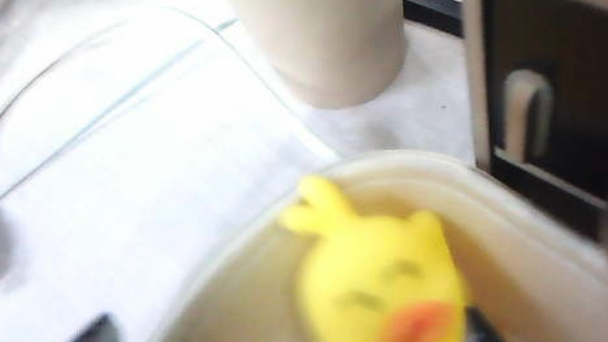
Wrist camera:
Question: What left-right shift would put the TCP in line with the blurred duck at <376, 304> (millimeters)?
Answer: right: 14 mm

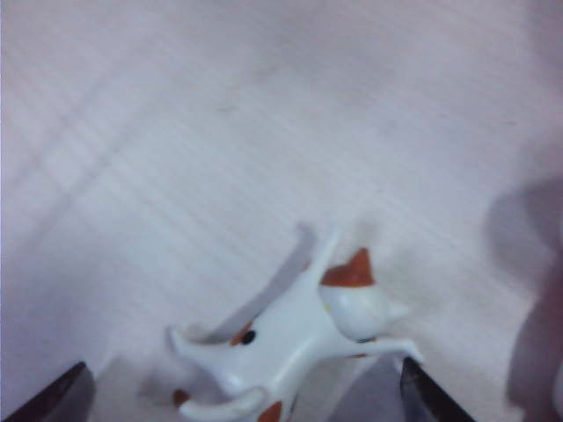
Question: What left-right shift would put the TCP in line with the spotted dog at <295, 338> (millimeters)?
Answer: right: 11 mm

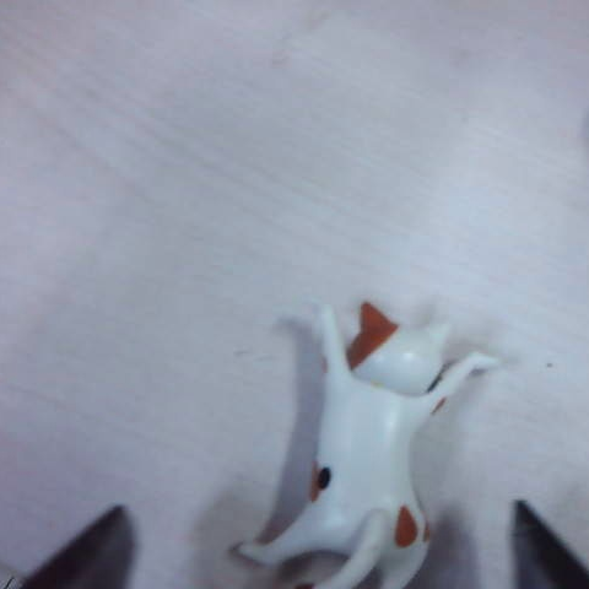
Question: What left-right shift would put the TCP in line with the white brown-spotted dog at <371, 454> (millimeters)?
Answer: right: 7 mm

